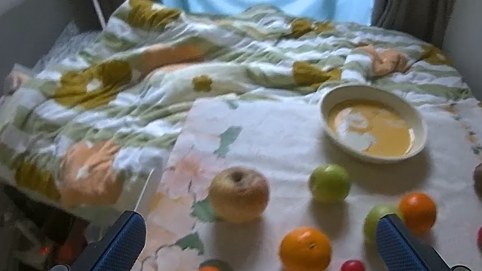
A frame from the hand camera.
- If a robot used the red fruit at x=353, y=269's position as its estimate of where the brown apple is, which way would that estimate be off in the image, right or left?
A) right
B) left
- A) right
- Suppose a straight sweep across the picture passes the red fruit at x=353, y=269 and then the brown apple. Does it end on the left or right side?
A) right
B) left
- B) left
